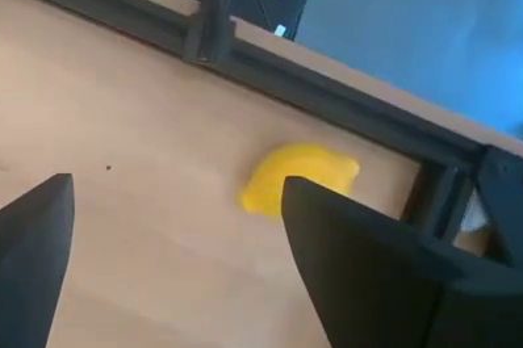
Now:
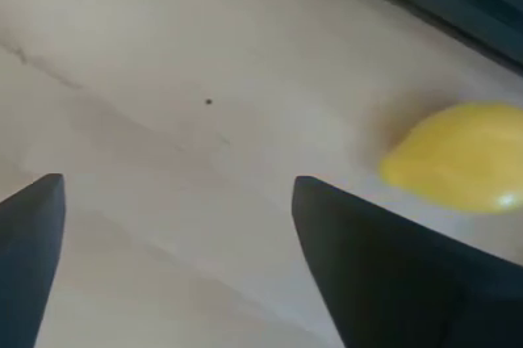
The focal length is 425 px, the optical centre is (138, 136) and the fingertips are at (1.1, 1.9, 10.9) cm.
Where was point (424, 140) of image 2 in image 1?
[268, 173]
